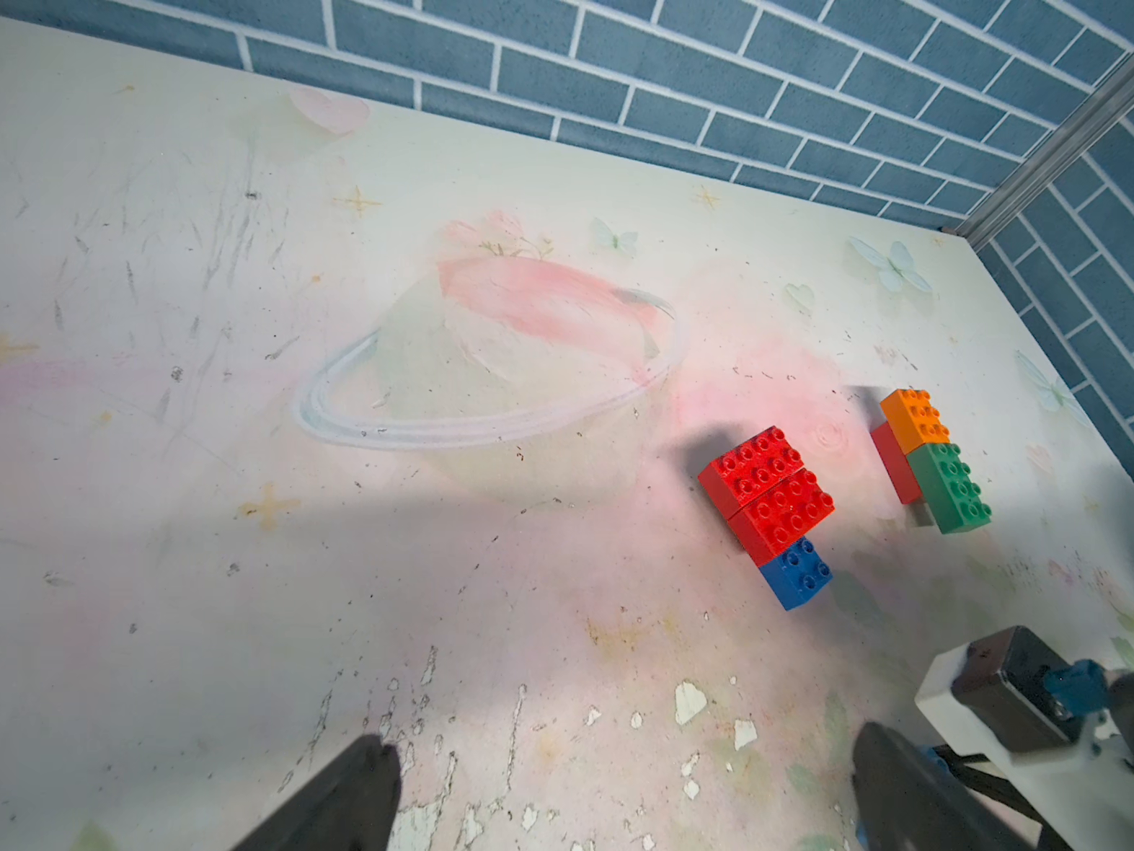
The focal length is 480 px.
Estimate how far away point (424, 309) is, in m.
0.310
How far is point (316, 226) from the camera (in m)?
0.310
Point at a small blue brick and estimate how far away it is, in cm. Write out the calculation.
Location: (796, 573)
Opposite edges: (774, 592), (821, 558)
Size in pixels = √((821 − 774)² + (592 − 558)²) = 58 px
Actual size ≈ 3.4 cm
Depth = focal length × actual size ÷ size in pixels = 480 × 3.4 ÷ 58 = 28.1 cm
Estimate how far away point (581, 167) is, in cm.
43.3
